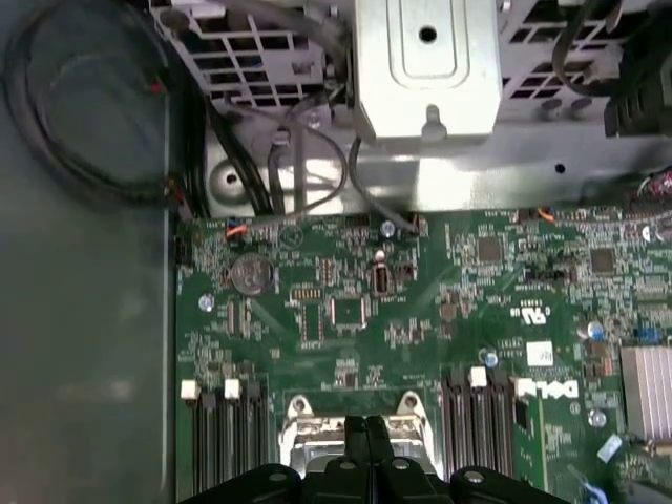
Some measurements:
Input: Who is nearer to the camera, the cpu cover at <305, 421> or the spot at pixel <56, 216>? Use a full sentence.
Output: Of the cpu cover at <305, 421> and the spot at pixel <56, 216>, the lower depth value goes to the spot at pixel <56, 216>.
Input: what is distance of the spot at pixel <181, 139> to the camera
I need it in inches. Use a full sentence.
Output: The distance between the lens and the spot at pixel <181, 139> is 8.8 inches.
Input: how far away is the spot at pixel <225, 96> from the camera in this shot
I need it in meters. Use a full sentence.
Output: Along the camera's viewing axis, the spot at pixel <225, 96> is 0.212 meters out.
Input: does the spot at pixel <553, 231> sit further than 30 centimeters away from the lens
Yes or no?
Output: No
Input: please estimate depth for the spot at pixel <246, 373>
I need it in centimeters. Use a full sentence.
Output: The range from the camera to the spot at pixel <246, 373> is 20.9 centimeters.
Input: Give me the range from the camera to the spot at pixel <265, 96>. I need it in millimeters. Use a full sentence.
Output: The estimated depth of the spot at pixel <265, 96> from the camera is 214 millimeters.
